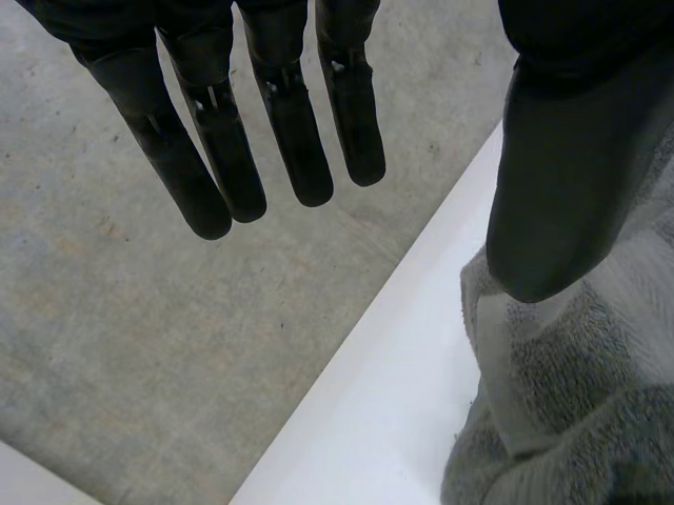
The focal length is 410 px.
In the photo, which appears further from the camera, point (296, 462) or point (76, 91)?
point (76, 91)

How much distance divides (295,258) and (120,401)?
34.2 cm

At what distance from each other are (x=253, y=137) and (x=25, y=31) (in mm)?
365

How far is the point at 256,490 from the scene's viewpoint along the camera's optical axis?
56.3 centimetres

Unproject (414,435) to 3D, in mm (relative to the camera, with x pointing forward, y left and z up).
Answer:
(336, -62, -146)

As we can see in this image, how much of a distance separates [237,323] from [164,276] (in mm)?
134

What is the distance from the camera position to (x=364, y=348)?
1.896ft

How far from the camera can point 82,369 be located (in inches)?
23.93

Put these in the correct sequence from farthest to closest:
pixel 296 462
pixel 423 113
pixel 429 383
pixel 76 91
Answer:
pixel 423 113, pixel 76 91, pixel 296 462, pixel 429 383

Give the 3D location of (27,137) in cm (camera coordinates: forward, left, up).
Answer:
(61.1, 46.2, 17.7)

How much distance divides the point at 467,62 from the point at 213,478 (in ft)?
2.805

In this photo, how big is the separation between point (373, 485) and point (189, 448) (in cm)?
41.0

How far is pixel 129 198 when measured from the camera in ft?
2.091

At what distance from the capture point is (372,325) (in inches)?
24.42

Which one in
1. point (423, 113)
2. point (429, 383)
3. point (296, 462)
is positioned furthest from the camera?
point (423, 113)

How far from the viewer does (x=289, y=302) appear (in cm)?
68.1

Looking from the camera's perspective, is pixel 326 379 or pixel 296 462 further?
pixel 326 379

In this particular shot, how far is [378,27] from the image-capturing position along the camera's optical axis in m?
0.751

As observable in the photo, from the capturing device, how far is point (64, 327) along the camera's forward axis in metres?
0.606

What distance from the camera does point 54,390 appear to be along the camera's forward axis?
1.963 feet

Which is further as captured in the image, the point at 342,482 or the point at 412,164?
the point at 412,164

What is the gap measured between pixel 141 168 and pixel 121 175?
3.1cm

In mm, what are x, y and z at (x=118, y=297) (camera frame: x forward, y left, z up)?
(625, 334, -63)
